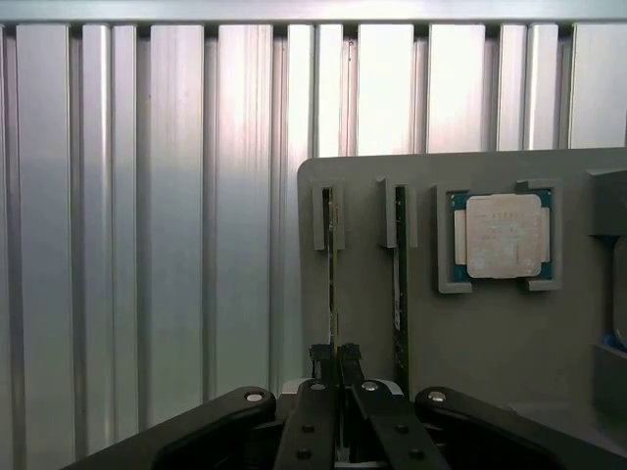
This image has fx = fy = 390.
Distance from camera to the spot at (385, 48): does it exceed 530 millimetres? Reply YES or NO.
NO

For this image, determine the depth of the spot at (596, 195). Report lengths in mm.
202 millimetres

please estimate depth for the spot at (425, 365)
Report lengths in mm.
212 millimetres

